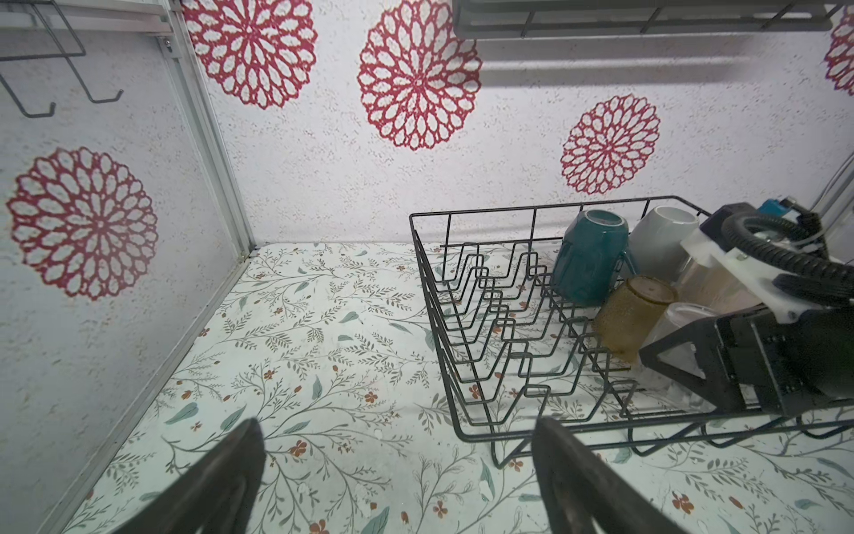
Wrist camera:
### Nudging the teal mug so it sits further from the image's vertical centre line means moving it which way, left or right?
right

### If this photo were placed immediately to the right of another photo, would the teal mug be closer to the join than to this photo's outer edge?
no

